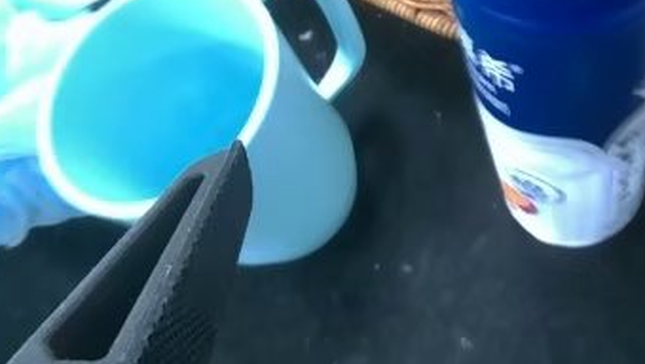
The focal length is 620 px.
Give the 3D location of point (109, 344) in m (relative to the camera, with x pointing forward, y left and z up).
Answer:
(0.089, 0.029, -0.022)

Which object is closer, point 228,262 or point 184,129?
point 228,262

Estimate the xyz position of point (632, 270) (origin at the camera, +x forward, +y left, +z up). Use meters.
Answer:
(0.204, -0.110, -0.031)

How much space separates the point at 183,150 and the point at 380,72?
0.090 metres

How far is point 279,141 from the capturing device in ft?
0.601

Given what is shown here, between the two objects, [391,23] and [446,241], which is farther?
[391,23]

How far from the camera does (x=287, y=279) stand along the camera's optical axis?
0.255 m

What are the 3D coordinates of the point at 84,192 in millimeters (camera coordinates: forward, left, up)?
(190, 67, -3)

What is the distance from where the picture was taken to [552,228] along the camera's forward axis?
0.638 ft

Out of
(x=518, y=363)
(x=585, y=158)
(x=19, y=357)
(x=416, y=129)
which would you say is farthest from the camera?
(x=416, y=129)

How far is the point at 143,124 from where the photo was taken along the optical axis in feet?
0.756

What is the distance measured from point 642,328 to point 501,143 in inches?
3.90

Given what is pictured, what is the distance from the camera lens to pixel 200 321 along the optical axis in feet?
0.333

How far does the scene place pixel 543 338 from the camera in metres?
0.208

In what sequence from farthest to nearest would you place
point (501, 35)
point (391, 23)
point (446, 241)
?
point (391, 23), point (446, 241), point (501, 35)

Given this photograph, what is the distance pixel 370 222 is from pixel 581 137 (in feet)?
0.427

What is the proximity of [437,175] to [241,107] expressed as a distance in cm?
8.1

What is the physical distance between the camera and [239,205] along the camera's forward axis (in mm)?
120

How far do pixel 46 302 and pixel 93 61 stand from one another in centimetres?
13.3

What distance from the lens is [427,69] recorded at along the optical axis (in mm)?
266

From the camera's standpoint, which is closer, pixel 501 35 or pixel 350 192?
pixel 501 35

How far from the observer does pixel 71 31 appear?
0.871 ft
